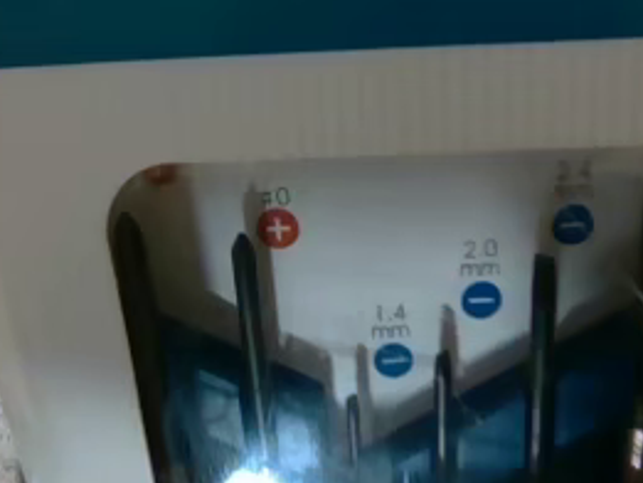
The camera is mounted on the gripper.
what's the real distance the spot at pixel [232, 186] to the spot at pixel [550, 158]
(Unit: inches) Roughly is fine.
1 in
Find the depth of the spot at pixel [518, 405]. (Unit: inches) Roughly is fine.
3 in
From the viewpoint of this shot, is the spot at pixel [555, 119] under 4 in away?
yes
what depth is the spot at pixel [417, 218] at
(Unit: inches) Roughly is fine.
3 in
The spot at pixel [550, 158] is how far from the camera in inches? Roughly is fine.
3 in
